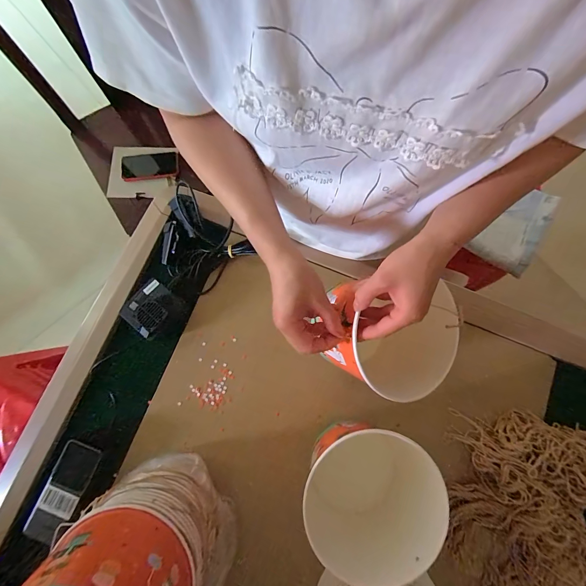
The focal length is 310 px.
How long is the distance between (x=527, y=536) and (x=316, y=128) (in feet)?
1.982

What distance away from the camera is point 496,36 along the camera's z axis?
0.580 ft

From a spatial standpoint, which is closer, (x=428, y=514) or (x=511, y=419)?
(x=428, y=514)

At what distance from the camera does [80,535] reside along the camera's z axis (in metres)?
0.320

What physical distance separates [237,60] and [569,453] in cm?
64.5

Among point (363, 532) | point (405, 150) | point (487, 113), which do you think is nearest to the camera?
point (487, 113)

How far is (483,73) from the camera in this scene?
0.191 metres

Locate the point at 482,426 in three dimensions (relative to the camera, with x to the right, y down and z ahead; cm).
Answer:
(29.8, 21.0, 49.0)

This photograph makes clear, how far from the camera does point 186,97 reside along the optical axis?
1.015 feet

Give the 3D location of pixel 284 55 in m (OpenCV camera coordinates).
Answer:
(-0.006, -0.160, 0.211)

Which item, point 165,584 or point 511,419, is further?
point 511,419

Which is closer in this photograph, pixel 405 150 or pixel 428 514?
pixel 405 150

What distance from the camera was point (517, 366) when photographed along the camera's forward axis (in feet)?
1.694

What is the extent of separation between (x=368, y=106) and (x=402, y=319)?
0.190m

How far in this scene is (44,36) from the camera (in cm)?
149.9

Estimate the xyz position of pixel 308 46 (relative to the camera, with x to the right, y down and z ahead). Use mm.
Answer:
(10, -161, 204)

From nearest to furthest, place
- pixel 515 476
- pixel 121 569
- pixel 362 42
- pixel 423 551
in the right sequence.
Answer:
1. pixel 362 42
2. pixel 121 569
3. pixel 423 551
4. pixel 515 476

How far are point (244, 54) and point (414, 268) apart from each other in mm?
222

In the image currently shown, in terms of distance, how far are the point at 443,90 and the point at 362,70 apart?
0.056 metres

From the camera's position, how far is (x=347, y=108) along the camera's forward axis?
0.781 ft

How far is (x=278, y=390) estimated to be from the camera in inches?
20.10

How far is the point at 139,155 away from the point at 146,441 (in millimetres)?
784

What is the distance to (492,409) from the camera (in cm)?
49.8
